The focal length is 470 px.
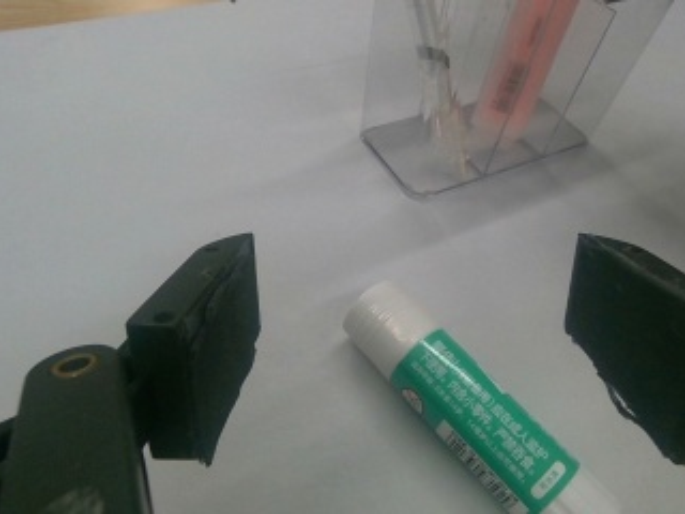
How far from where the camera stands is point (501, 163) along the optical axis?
23.5cm

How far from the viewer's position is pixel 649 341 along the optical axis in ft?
0.24

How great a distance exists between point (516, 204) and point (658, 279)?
163mm

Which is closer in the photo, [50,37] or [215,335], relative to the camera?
[215,335]

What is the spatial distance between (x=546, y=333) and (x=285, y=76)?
213mm

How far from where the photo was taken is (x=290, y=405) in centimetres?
16.0

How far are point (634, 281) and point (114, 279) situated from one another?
0.588ft

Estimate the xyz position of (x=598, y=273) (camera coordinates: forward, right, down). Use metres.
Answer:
(0.087, 0.050, 0.003)

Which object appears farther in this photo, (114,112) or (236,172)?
(114,112)

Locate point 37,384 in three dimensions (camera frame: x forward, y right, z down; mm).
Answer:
(63, -40, 17)

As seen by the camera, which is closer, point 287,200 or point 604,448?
point 604,448

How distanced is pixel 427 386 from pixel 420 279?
6.1 cm

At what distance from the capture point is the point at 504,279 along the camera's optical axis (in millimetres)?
199

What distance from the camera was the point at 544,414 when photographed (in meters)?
0.16

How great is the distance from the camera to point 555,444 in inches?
5.20

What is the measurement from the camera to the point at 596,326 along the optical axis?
0.09 metres

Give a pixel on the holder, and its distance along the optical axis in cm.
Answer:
(469, 106), 19.8 cm

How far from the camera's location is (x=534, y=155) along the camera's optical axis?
245 millimetres
